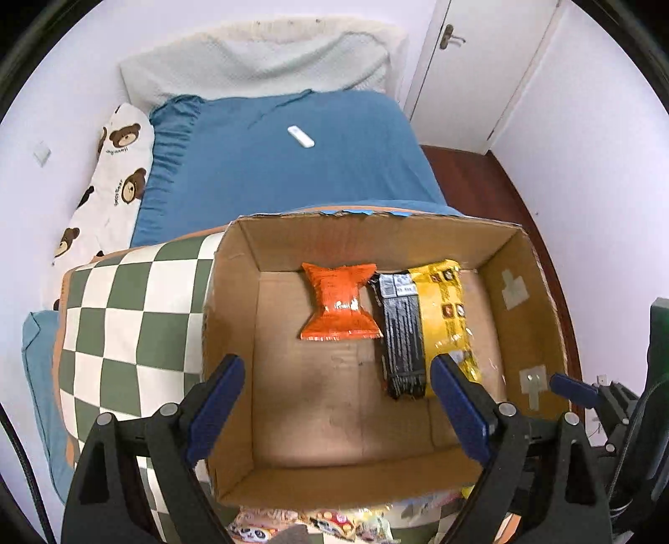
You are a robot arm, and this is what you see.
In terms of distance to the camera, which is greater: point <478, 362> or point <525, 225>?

Point <525, 225>

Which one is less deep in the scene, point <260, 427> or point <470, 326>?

Point <260, 427>

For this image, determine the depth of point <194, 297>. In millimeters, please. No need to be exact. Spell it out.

Two hundred ninety-one millimetres

